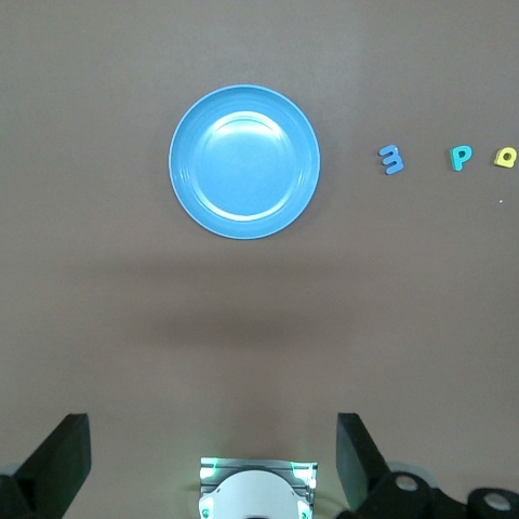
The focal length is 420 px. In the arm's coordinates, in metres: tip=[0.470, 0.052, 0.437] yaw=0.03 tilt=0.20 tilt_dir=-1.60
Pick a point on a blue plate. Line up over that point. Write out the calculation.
Blue plate: pixel (243, 157)
Going straight down, the gripper lands at: (236, 220)
Error right in the image ~ 0.012 m
Error up in the image ~ 0.084 m
Image right, in the arm's axes = (cos(yaw), sin(yaw)) = (cos(0.03), sin(0.03)) = (1.000, 0.030)
Image up, in the arm's axes = (-sin(yaw), cos(yaw)) = (-0.030, 1.000)
Move = error right * image right + error up * image up = 0.012 * (1.000, 0.030) + 0.084 * (-0.030, 1.000) = (0.009, 0.084) m
Target = tip + move = (0.470, 0.052) + (0.009, 0.084) = (0.479, 0.136) m
Length of the move = sqrt(0.009**2 + 0.084**2) = 0.084 m
Already lined up (within 0.02 m)? 0.084 >= 0.02, so no
